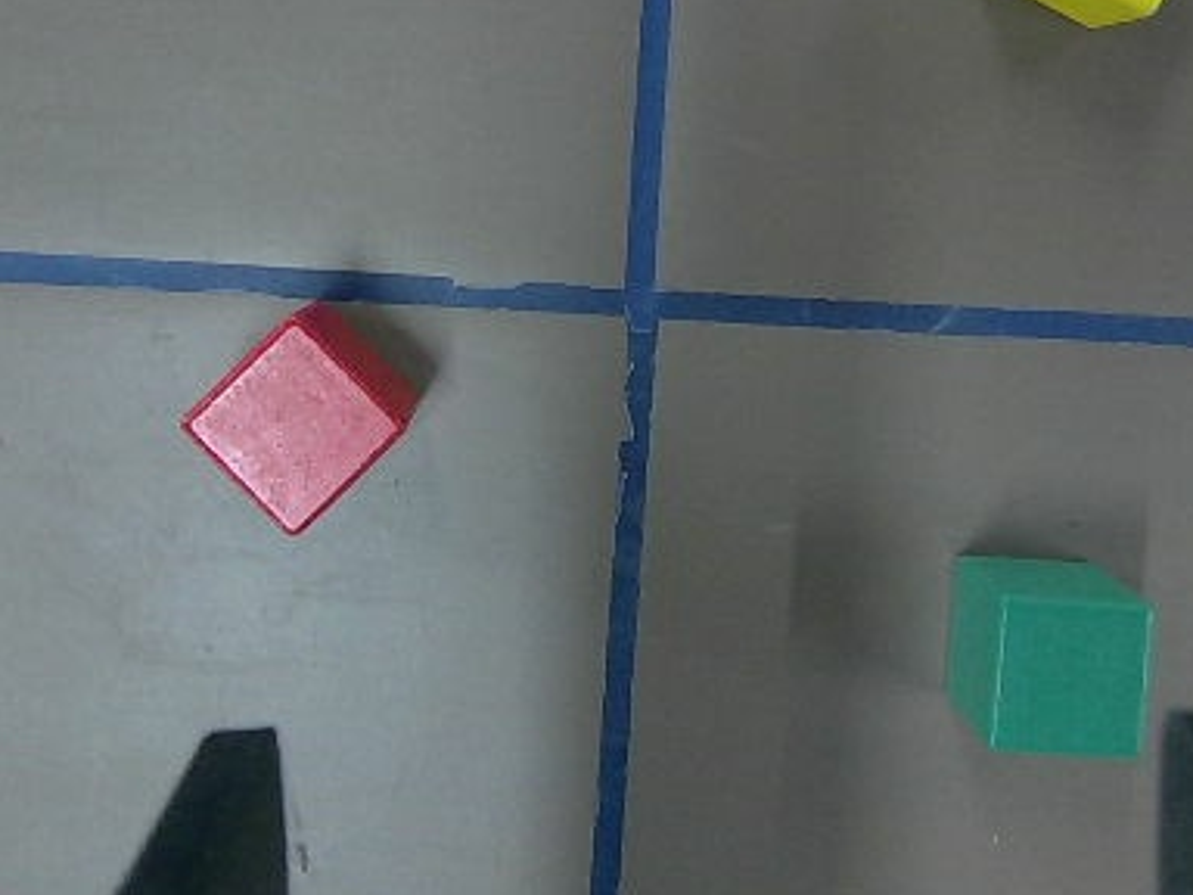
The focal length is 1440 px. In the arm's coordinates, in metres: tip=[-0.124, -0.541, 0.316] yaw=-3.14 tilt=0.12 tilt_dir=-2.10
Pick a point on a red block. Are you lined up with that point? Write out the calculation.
Red block: at (306, 421)
Going straight down, the gripper lands at: (587, 396)
Gap right in the picture ≈ -0.086 m
Gap up in the picture ≈ 0.000 m
Picture right, in the arm's axes = (cos(yaw), sin(yaw)) = (cos(-3.14), sin(-3.14)) = (-1.000, -0.002)
Picture up, in the arm's axes = (-sin(yaw), cos(yaw)) = (0.002, -1.000)
Move = gap right × picture right + gap up × picture up = -0.086 × (-1.000, -0.002) + 0.000 × (0.002, -1.000) = (0.086, 0.000) m
Target = tip + move = (-0.124, -0.541) + (0.086, 0.000) = (-0.038, -0.541) m
Distance to move = √(0.086² + 0.000²) = 0.086 m
Lined up (within 0.02 m)? 0.086 ≥ 0.02, so no
